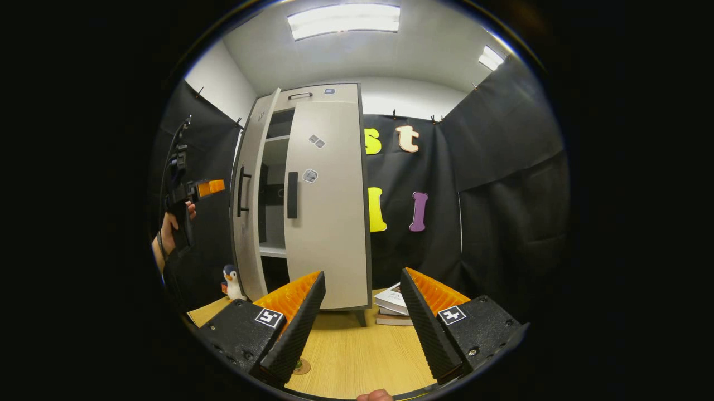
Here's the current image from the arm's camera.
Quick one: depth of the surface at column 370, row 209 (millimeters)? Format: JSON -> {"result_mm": 1019}
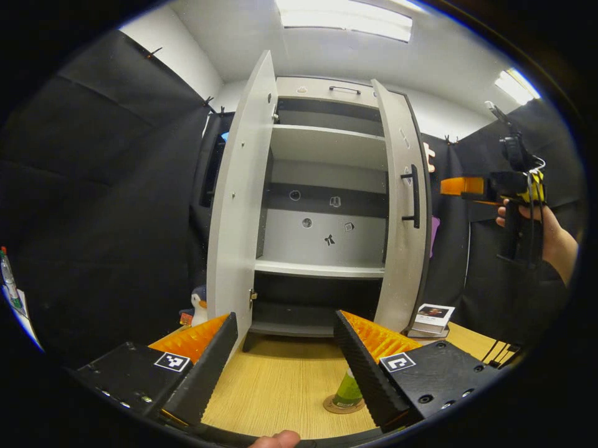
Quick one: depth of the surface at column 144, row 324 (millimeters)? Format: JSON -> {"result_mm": 657}
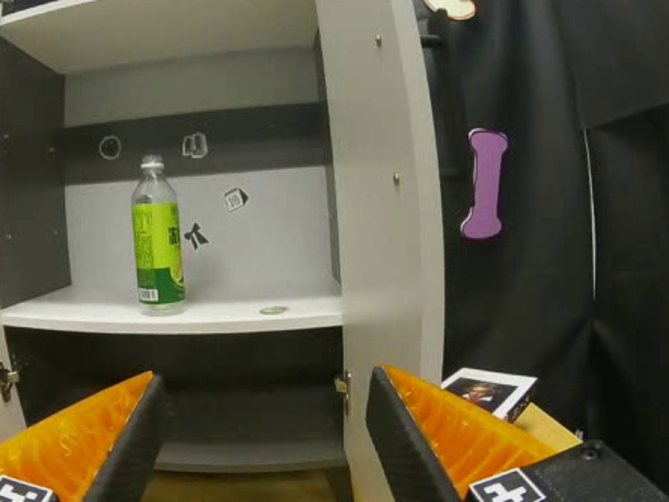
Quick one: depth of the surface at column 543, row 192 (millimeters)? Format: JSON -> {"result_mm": 1066}
